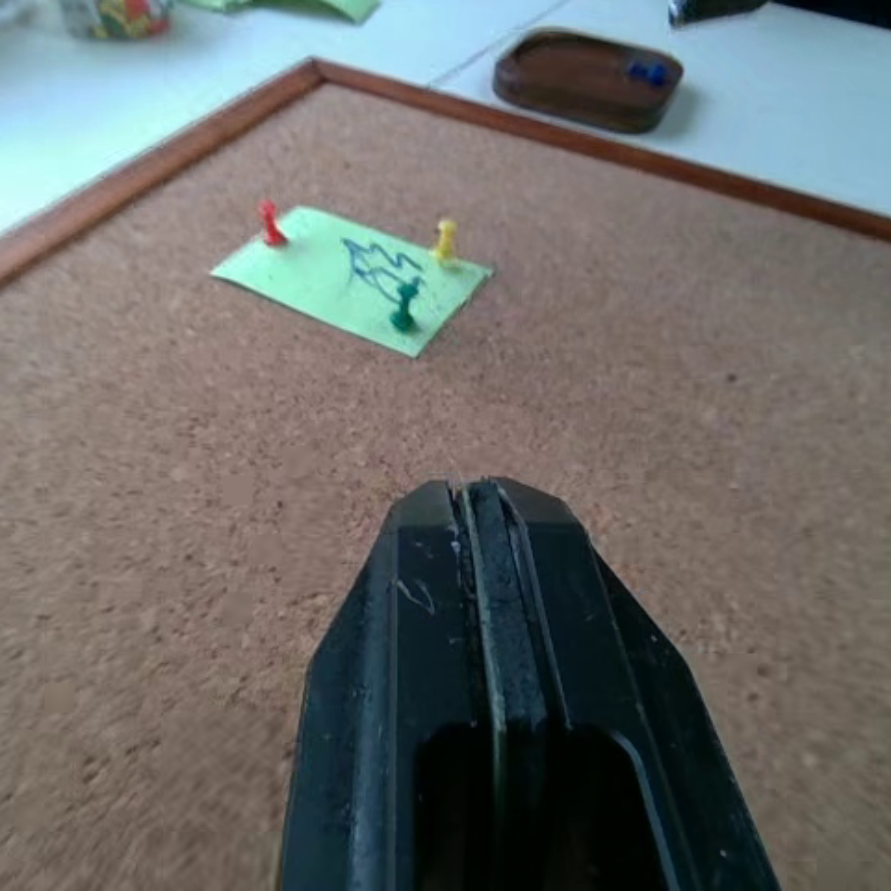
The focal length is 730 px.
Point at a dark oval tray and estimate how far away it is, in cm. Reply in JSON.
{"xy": [550, 95], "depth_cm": 32.6}
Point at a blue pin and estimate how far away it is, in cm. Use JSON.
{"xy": [648, 73], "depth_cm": 34.4}
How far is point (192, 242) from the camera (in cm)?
24.3
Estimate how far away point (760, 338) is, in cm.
22.8
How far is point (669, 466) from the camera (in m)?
0.188
